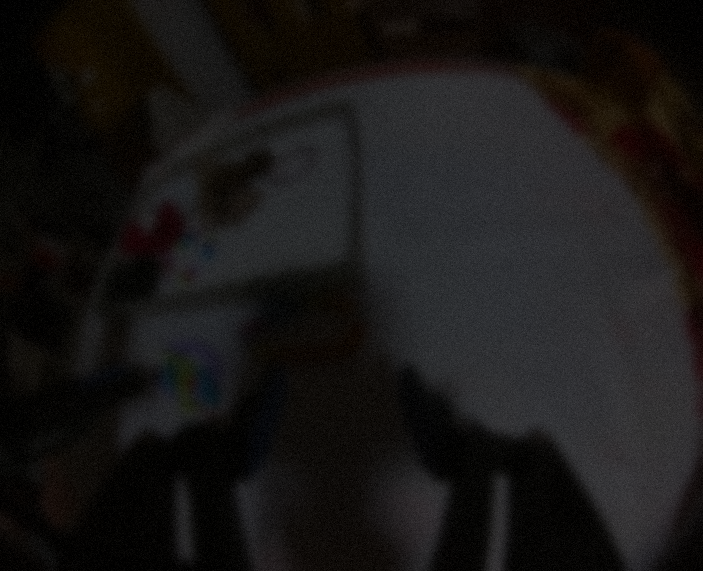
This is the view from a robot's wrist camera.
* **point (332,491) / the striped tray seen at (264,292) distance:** 131 mm.
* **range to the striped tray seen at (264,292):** 172 mm.
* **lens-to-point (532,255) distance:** 150 mm.
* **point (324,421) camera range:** 145 mm.
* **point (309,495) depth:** 126 mm.
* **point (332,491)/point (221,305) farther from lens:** Point (221,305).
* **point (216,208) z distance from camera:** 225 mm.
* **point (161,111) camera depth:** 636 mm.
